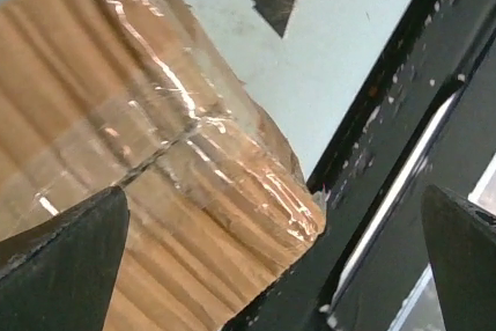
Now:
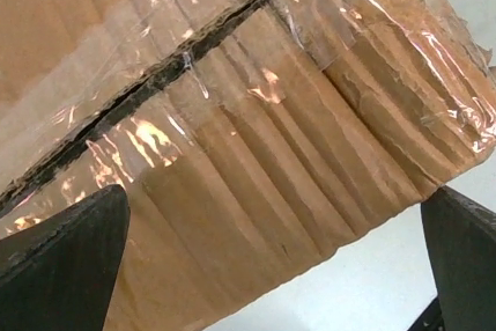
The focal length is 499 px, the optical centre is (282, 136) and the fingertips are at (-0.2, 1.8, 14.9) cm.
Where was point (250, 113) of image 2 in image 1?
[147, 246]
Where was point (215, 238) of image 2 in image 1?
out of view
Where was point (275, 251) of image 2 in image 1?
out of view
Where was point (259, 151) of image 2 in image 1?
[157, 272]
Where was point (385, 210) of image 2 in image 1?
[253, 292]
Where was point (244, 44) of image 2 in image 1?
[137, 197]
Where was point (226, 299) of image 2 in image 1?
out of view
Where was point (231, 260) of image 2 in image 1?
out of view
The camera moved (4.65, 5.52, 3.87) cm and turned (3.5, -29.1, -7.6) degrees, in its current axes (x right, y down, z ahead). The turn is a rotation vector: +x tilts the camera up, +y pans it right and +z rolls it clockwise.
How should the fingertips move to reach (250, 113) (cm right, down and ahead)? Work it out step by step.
Same point in image 1: (147, 246)
Lens distortion: small
With the camera's turn undone = (147, 246) rotated by (-3.5, 29.1, 7.6) degrees = (390, 275)
Shift in y = 275 - 113 = 162 px
Pixels from centre = 275 - 136 = 139 px
Depth = (focal length * move down - pixels from centre * move ahead) / shift = (499 * 5.52 - 139 * 3.87) / 162 = (2754.48 - 537.93) / 162 = 2216.55 / 162 = 13.7 cm
Right of the camera = (x - centre x) * depth / focal length = (250 - 282) * 13.7 / 499 = -0.9 cm
Down from the camera = (y - centre y) * depth / focal length = (113 - 136) * 13.7 / 499 = -0.6 cm
Offset = (right, down, depth) - fingertips = (-0.9, -0.6, 13.7) - (-0.2, 1.8, 14.9) = (-0.7, -2.4, -1.2) cm
Between the fingers? no
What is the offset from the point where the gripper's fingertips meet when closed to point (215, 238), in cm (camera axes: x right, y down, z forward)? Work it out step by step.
Same point in image 1: out of view, so can't triangulate
Depth by eye: about 14.9 cm
Right of the camera = (x - centre x) * depth / focal length = (215 - 282) * 14.9 / 499 = -2.0 cm
Down from the camera = (y - centre y) * depth / focal length = (238 - 136) * 14.9 / 499 = 3.0 cm
Offset = (right, down, depth) - fingertips = (-2.0, 3.0, 14.9) - (-0.2, 1.8, 14.9) = (-1.8, 1.2, 0.0) cm
Between the fingers? yes
